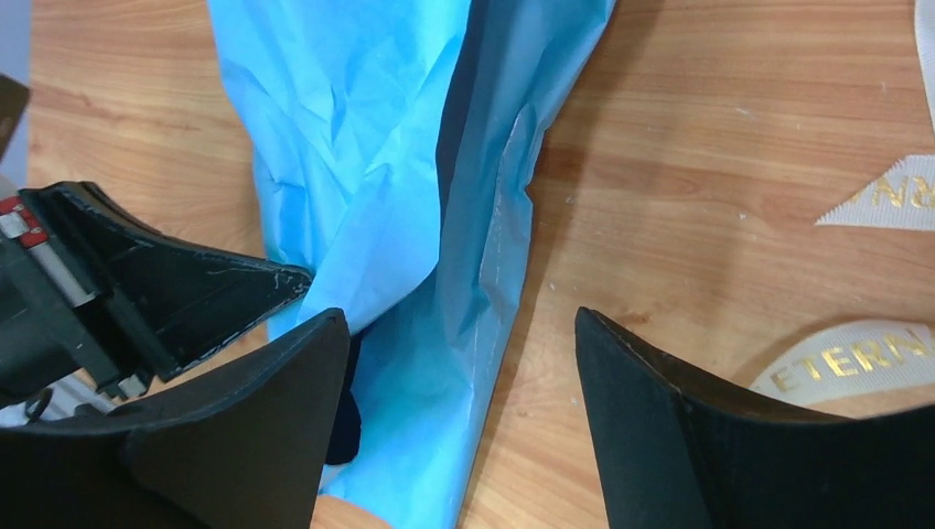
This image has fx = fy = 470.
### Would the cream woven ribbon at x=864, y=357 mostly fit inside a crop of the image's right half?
Yes

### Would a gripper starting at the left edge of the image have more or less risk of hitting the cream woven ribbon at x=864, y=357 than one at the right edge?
Less

